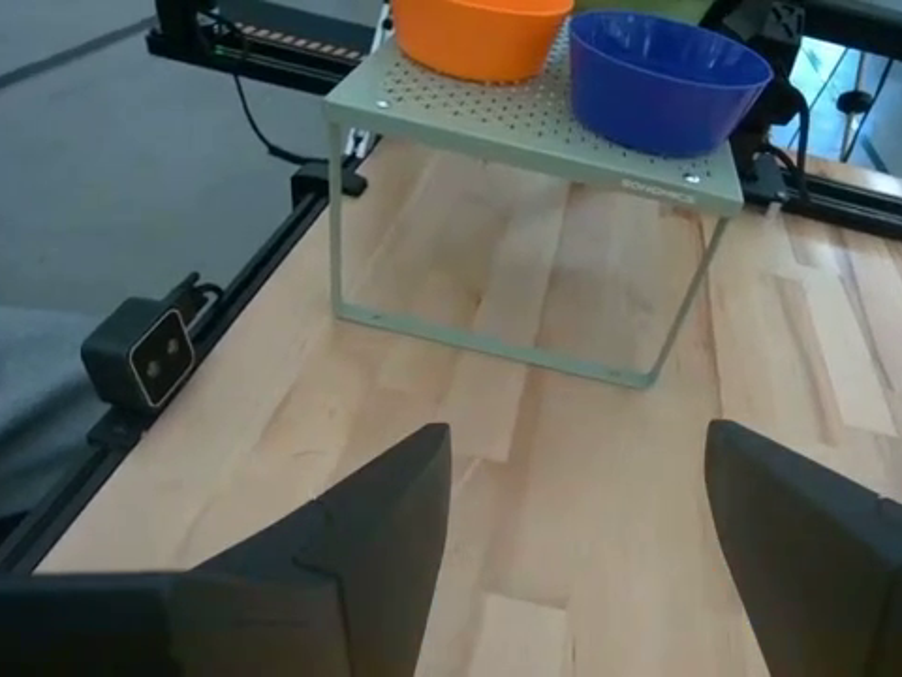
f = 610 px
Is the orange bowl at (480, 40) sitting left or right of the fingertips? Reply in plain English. To bring the tool in line with the orange bowl at (480, 40), nudge it left.
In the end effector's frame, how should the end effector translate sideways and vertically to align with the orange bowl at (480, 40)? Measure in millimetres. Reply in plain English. The in-plane displacement from the gripper axis to the orange bowl at (480, 40) amounts to 38 millimetres left and 97 millimetres up.
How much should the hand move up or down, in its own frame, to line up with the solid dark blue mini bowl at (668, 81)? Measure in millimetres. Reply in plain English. In the tool frame, the vertical correction needed to align with the solid dark blue mini bowl at (668, 81) is 72 millimetres up.
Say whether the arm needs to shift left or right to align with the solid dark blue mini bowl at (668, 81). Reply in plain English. In the photo, the solid dark blue mini bowl at (668, 81) is found to the right of the gripper.
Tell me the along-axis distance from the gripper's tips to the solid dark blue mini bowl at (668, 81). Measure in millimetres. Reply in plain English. For the fingertips to be even with the solid dark blue mini bowl at (668, 81), the arm must advance 235 millimetres.
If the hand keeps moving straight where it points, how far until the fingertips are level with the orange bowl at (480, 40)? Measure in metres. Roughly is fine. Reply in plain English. Along where the gripper points, the separation between its tips and the orange bowl at (480, 40) is 0.29 metres.
